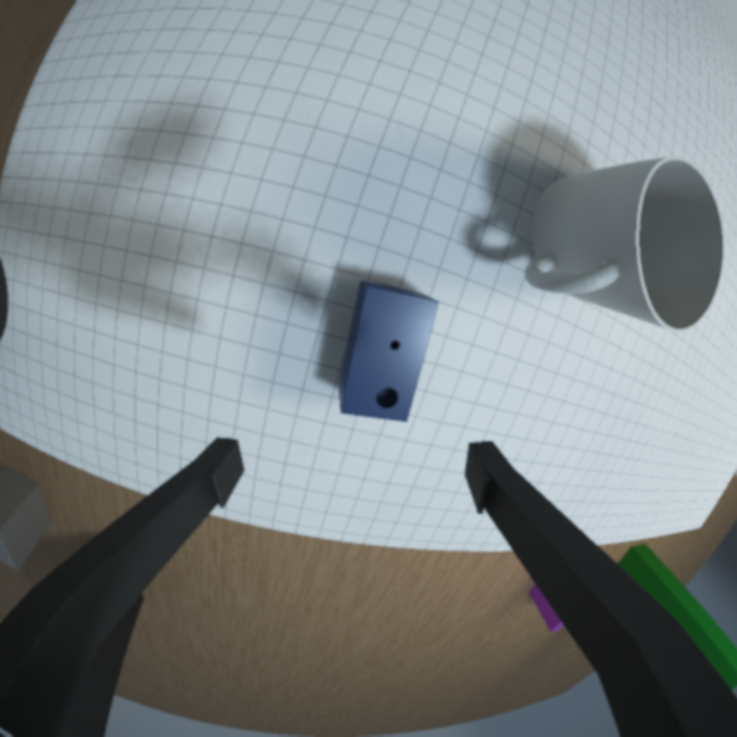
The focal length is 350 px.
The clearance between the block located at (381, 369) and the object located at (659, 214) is 5.1 cm.
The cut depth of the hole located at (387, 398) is 1.2 cm.
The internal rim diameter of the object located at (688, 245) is 9.0 cm.
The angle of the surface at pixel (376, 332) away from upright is 90°.
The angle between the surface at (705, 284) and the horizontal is 90°.
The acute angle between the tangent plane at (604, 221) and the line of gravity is 0°.
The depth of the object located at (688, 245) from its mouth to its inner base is 9.0 cm.
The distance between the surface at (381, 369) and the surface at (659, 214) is 21.4 cm.
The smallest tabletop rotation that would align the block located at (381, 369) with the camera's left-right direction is 78°.
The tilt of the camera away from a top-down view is 20°.
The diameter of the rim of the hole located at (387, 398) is 1.3 cm.
